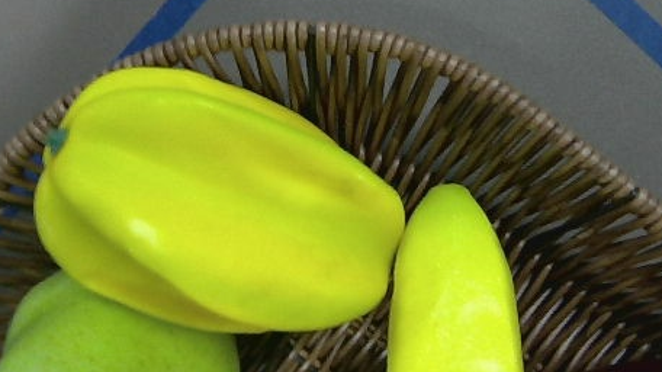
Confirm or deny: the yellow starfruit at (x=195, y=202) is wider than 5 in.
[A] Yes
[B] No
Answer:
B
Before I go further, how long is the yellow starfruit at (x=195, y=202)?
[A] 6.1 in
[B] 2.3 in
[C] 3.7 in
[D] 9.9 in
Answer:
C
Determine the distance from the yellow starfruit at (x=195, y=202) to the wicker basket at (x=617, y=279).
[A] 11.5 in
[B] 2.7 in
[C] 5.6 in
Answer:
C
